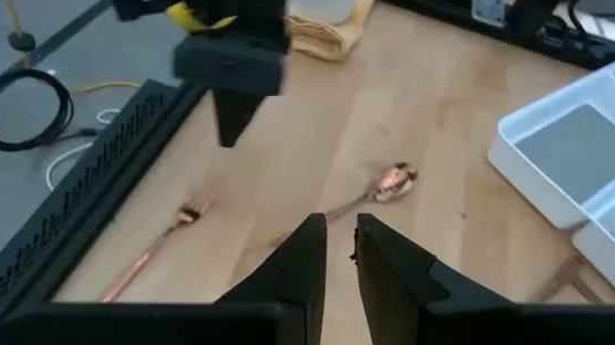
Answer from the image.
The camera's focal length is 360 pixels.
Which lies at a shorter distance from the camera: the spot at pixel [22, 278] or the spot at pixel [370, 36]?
the spot at pixel [22, 278]
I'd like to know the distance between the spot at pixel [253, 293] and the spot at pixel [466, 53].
Estimated: 552 mm.
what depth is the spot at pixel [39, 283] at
Close to 260 mm.
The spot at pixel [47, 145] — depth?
Its depth is about 1311 mm.
